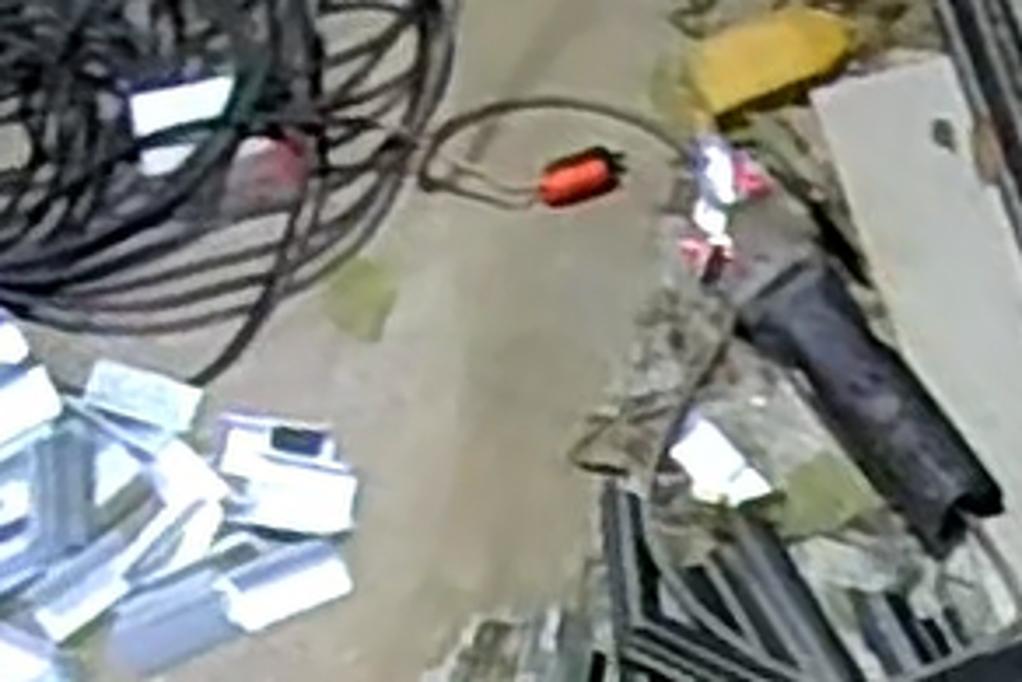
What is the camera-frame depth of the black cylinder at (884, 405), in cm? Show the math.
Edges: (770, 279), (962, 539)
Real size parallel to the image plane ≈ 19.3 cm
Size in pixels = √((962 − 770)² + (539 − 279)²) = 323 px
Focal length ≈ 2220 px
Depth = focal length × real size / size in pixels = 2220 × 19.3 / 323 = 132.7 cm
